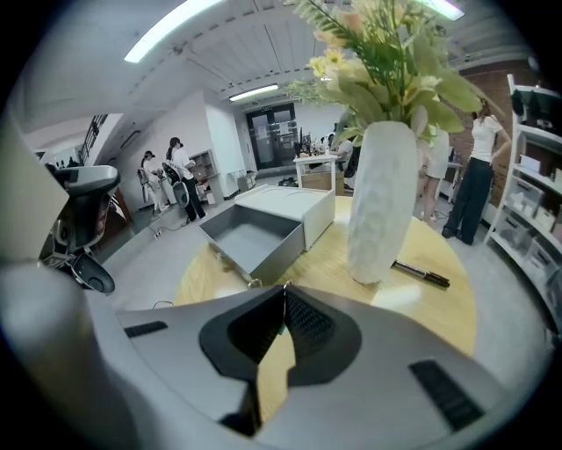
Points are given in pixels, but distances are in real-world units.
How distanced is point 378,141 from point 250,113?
5.416 meters

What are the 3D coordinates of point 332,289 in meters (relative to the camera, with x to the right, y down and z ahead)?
(0.069, 0.102, 0.177)

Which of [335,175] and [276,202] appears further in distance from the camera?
[335,175]

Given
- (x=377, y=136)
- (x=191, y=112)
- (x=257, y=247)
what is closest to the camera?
(x=377, y=136)

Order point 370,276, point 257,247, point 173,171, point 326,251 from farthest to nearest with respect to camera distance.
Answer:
point 173,171, point 257,247, point 326,251, point 370,276

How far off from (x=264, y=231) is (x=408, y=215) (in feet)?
0.931

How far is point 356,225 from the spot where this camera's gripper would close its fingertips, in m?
0.106

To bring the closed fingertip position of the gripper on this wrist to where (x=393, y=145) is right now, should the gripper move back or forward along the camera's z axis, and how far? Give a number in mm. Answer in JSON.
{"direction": "back", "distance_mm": 22}

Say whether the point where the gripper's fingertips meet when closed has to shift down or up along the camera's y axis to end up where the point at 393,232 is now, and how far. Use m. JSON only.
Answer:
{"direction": "up", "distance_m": 0.041}

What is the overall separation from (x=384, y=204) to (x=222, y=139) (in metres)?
3.896

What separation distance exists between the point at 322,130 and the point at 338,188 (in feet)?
10.147

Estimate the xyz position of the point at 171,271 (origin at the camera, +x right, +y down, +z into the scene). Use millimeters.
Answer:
(-1354, 596, 1228)

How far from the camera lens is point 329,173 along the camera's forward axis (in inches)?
72.99

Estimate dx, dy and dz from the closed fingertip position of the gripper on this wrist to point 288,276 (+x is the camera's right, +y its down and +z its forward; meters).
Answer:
(0.012, 0.039, 0.103)

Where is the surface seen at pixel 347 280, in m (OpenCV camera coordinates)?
(0.095, 0.093, 0.183)

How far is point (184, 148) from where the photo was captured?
100.84 inches

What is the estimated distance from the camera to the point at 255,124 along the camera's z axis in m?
3.992

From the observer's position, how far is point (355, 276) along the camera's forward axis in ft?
0.561

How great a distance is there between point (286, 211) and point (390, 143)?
195 mm

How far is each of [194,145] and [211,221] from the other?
11.383 feet

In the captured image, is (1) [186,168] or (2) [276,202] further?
(1) [186,168]

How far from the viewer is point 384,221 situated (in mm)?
112

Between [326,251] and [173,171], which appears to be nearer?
[326,251]

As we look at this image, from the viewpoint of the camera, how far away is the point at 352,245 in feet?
0.506

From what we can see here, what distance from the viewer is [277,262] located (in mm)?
194

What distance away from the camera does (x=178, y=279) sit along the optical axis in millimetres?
1113

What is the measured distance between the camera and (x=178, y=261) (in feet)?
4.495
